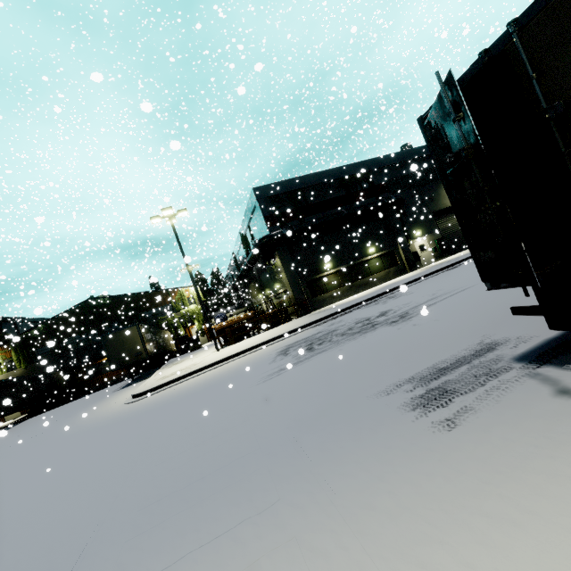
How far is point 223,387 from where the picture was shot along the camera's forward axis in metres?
9.55

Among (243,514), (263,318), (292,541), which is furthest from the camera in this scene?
(263,318)

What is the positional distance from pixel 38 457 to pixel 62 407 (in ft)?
61.1

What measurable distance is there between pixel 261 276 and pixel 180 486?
2754 cm

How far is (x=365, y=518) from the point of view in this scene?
2561 millimetres

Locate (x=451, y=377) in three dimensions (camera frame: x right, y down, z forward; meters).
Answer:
(2.61, 1.45, 4.48)

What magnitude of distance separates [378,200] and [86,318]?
35.1 metres

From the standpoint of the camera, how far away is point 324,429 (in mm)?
4367

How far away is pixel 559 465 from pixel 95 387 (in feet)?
135

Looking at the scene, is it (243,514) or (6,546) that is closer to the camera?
(243,514)

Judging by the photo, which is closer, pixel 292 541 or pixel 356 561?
pixel 356 561

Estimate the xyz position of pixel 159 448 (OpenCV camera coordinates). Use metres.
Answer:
(-2.74, 3.53, 6.20)

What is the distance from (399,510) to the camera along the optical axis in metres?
2.53

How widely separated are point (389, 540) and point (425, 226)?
93.9 feet

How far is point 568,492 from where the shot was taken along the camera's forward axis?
2.12 meters

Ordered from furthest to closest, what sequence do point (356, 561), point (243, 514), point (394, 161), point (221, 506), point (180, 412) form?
1. point (394, 161)
2. point (180, 412)
3. point (221, 506)
4. point (243, 514)
5. point (356, 561)

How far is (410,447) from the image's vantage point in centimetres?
328

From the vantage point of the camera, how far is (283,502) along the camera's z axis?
10.3 ft

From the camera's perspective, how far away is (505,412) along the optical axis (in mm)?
3248

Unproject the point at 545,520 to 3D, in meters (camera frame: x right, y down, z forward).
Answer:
(1.83, 1.65, 2.00)

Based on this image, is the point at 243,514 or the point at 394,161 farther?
the point at 394,161

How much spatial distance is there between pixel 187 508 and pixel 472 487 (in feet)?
10.9

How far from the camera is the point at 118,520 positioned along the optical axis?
4000 mm
